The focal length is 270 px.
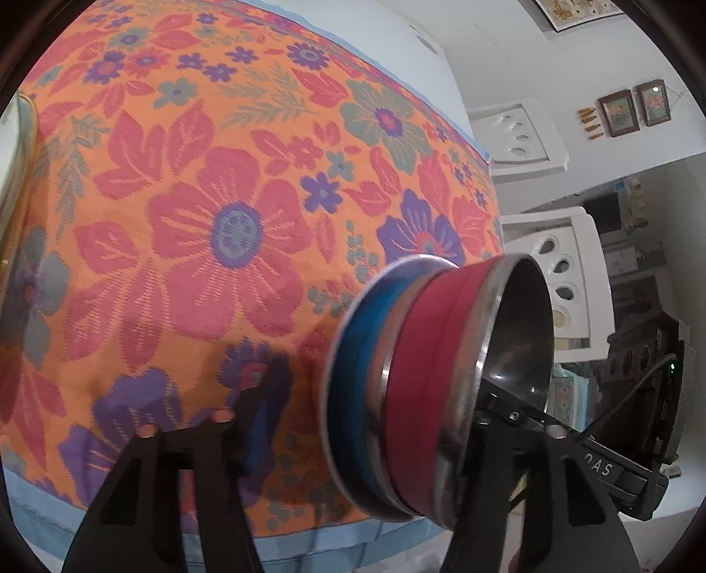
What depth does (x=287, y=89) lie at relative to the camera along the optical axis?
172mm

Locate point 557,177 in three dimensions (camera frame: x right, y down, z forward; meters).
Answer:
(1.081, -0.612, 1.011)

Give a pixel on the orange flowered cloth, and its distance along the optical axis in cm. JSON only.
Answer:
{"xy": [221, 221], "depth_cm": 13.1}

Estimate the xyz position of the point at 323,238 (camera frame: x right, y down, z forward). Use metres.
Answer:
(-0.017, -0.035, 0.168)

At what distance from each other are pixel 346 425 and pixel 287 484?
0.260 ft

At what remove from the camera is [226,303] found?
0.414ft

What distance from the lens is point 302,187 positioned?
0.165 m

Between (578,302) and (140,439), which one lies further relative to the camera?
(578,302)

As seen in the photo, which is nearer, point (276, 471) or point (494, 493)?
point (494, 493)

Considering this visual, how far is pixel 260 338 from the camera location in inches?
5.26

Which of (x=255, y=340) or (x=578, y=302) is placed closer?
(x=255, y=340)

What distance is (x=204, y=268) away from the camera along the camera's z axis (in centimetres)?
12.2

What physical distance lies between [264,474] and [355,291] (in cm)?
12.4

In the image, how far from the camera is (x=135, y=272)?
0.100 m

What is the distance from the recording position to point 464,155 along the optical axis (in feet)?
1.091

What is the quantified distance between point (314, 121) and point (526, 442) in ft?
0.770

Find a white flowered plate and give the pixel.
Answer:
(13,176)

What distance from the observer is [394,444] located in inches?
2.91

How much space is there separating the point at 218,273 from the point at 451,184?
0.269m
